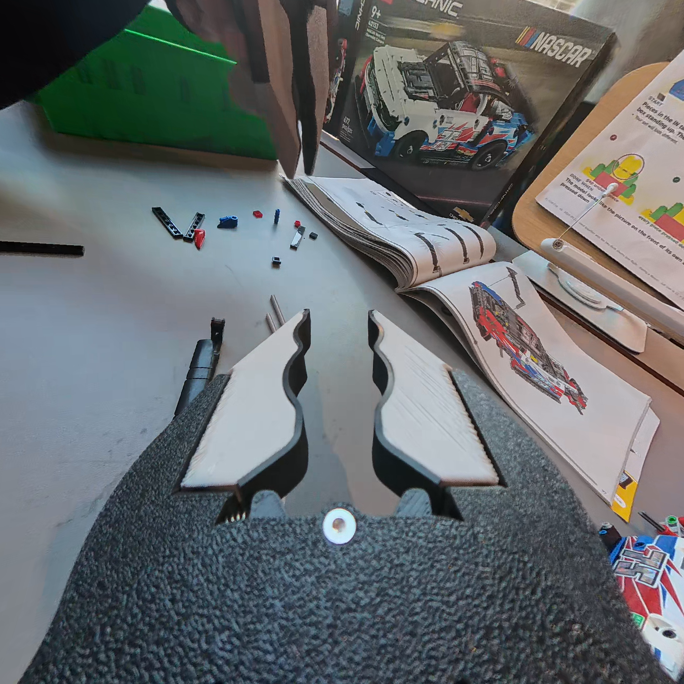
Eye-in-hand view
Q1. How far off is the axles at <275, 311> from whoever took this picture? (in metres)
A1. about 0.244 m

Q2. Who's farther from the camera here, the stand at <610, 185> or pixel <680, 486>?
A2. the stand at <610, 185>

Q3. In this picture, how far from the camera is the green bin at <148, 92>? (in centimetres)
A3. about 31.8 cm

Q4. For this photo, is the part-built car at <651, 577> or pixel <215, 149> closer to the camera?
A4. the part-built car at <651, 577>

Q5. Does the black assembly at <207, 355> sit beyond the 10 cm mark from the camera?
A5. yes

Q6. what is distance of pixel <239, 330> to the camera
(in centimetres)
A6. about 21.9 cm

